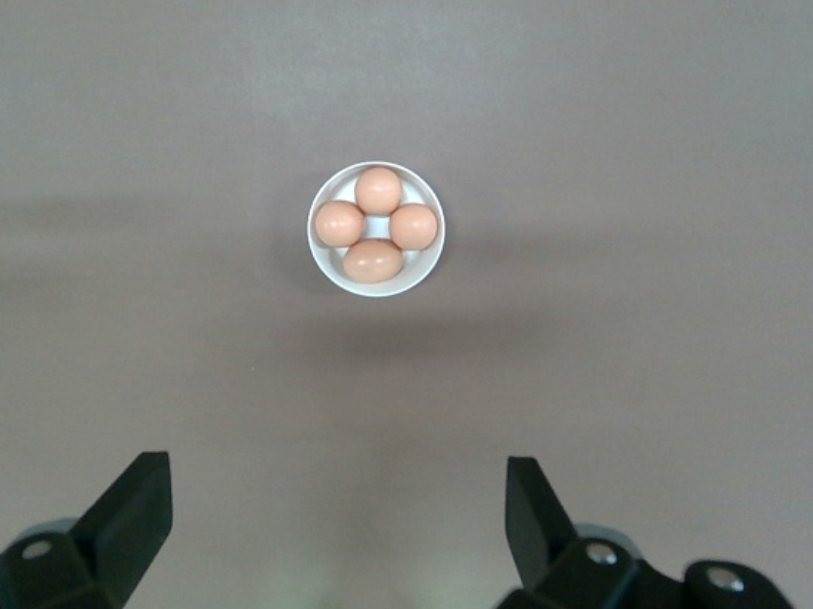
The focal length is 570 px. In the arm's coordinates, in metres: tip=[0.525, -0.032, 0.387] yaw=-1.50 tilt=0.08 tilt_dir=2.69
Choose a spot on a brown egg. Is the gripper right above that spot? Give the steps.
Brown egg: at (372, 261)
Spot straight below the gripper: (381, 253)
Offset right in the picture ≈ -0.007 m
Offset up in the picture ≈ -0.006 m
Picture right, in the arm's axes = (cos(yaw), sin(yaw)) = (cos(-1.50), sin(-1.50)) = (0.071, -0.997)
Picture up, in the arm's axes = (-sin(yaw), cos(yaw)) = (0.997, 0.071)
Move = offset right × picture right + offset up × picture up = -0.007 × (0.071, -0.997) + (-0.006) × (0.997, 0.071) = (-0.006, 0.007) m
New position = tip + move = (0.525, -0.032) + (-0.006, 0.007) = (0.519, -0.025) m
Length of the move = √((-0.006)² + 0.007²) = 0.009 m
Lined up (within 0.02 m)? 0.009 < 0.02, so yes
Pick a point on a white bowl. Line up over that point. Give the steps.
White bowl: at (340, 188)
Spot straight below the gripper: (381, 253)
Offset right in the picture ≈ -0.038 m
Offset up in the picture ≈ 0.057 m
Picture right, in the arm's axes = (cos(yaw), sin(yaw)) = (cos(-1.50), sin(-1.50)) = (0.071, -0.997)
Picture up, in the arm's axes = (-sin(yaw), cos(yaw)) = (0.997, 0.071)
Move = offset right × picture right + offset up × picture up = -0.038 × (0.071, -0.997) + 0.057 × (0.997, 0.071) = (0.054, 0.042) m
New position = tip + move = (0.525, -0.032) + (0.054, 0.042) = (0.579, 0.010) m
Length of the move = √(0.054² + 0.042²) = 0.068 m
Lined up before the move (within 0.02 m)? 0.068 ≥ 0.02, so no
